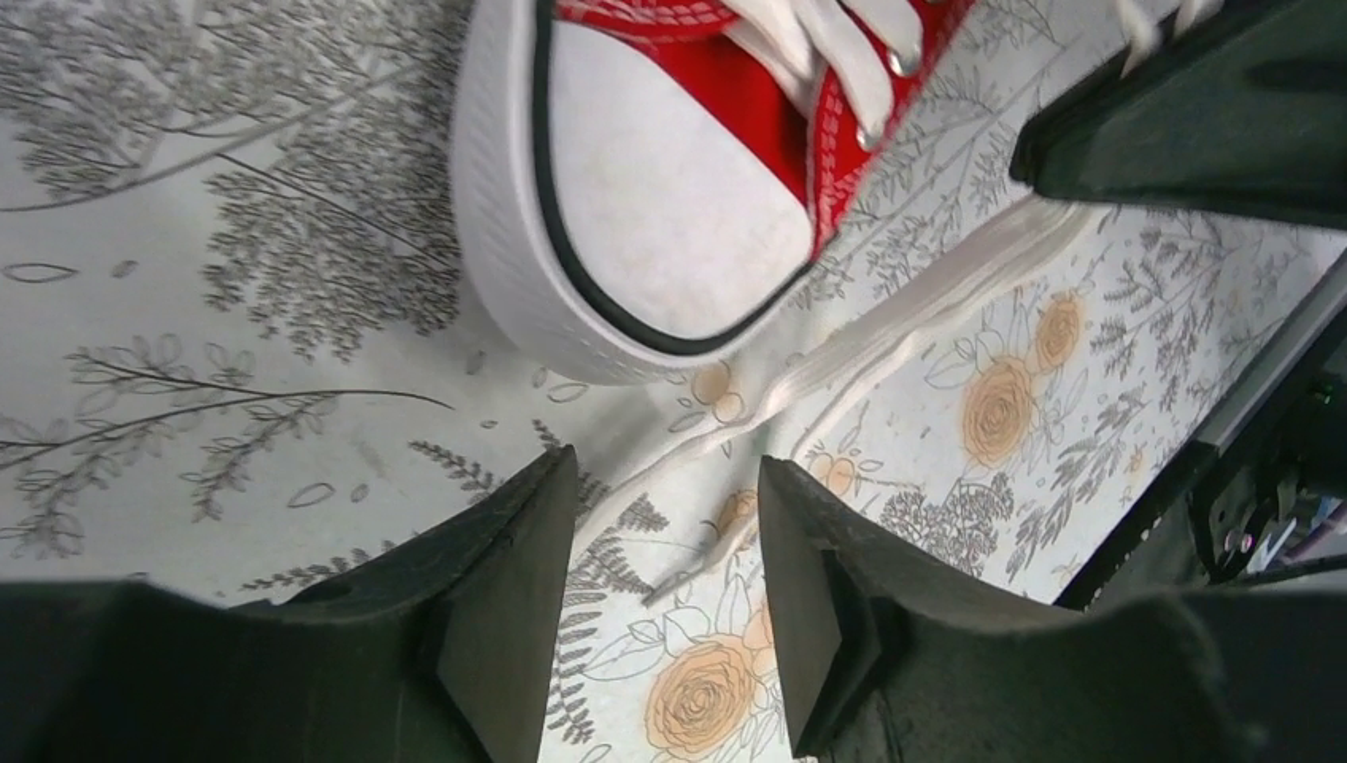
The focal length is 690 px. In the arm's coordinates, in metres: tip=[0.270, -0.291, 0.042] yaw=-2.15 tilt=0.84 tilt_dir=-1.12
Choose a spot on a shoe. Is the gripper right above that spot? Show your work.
Shoe: at (675, 126)
Going straight down, the gripper lands at: (609, 444)
Error right in the image ≈ -0.008 m, after correcting for the viewing angle (in raw pixels, the point is right of the landing spot)
Error up in the image ≈ 0.069 m
Image right, in the arm's axes = (cos(yaw), sin(yaw)) = (cos(-2.15), sin(-2.15)) = (-0.547, -0.837)
Image up, in the arm's axes = (-sin(yaw), cos(yaw)) = (0.837, -0.547)
Move = error right × image right + error up × image up = -0.008 × (-0.547, -0.837) + 0.069 × (0.837, -0.547) = (0.062, -0.031) m
Target = tip + move = (0.270, -0.291) + (0.062, -0.031) = (0.332, -0.322) m
Distance to move = √(0.062² + (-0.031)²) = 0.069 m
Lined up (within 0.02 m)? 0.069 ≥ 0.02, so no
